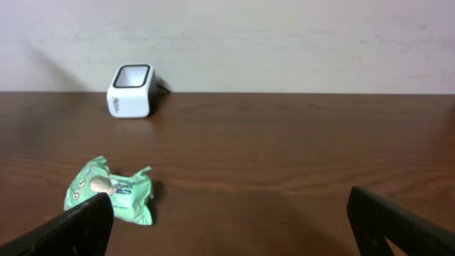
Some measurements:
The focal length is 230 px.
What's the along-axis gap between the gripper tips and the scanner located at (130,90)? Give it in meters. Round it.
I'd say 0.39 m.
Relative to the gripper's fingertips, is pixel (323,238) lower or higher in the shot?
In the shot, pixel (323,238) appears lower than the gripper's fingertips.
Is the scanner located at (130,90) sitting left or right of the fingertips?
The answer is left.
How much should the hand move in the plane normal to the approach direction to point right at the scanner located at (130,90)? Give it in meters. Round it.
Go 0.20 m left and 0.06 m down.
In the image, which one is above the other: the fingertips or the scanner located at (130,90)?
The scanner located at (130,90) appears above the fingertips in the image.
